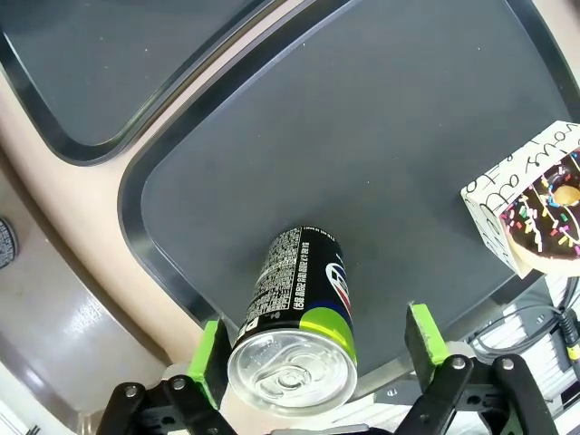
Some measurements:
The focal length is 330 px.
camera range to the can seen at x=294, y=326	0.113 meters
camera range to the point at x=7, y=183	0.226 meters
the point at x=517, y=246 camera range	0.160 meters
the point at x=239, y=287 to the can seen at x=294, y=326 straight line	0.132 meters
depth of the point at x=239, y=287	0.239 meters
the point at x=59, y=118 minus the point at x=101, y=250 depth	-0.036 meters
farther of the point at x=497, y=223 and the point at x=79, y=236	the point at x=79, y=236
